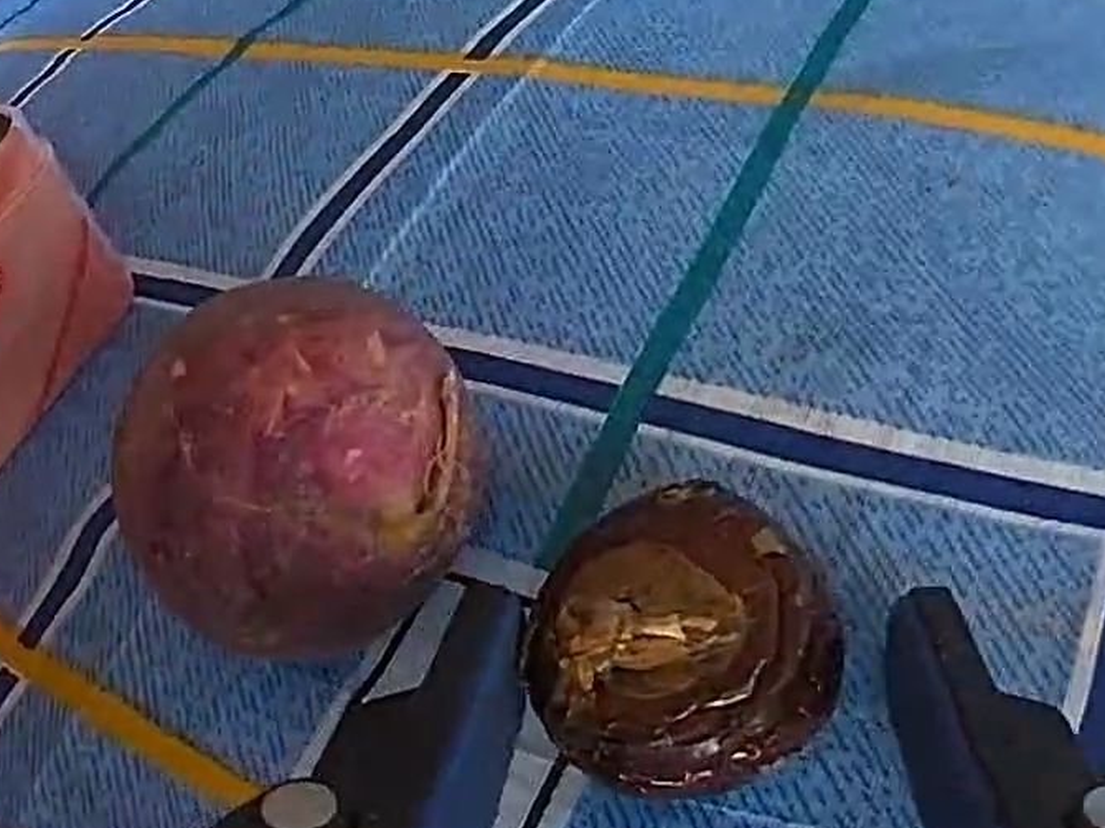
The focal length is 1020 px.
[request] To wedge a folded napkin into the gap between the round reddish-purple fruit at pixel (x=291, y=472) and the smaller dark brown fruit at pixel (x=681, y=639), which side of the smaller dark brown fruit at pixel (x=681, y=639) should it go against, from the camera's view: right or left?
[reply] Left
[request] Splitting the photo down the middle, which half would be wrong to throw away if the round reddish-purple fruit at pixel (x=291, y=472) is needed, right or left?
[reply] Left
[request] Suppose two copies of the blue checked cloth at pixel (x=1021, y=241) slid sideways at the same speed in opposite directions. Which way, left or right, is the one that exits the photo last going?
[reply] Left
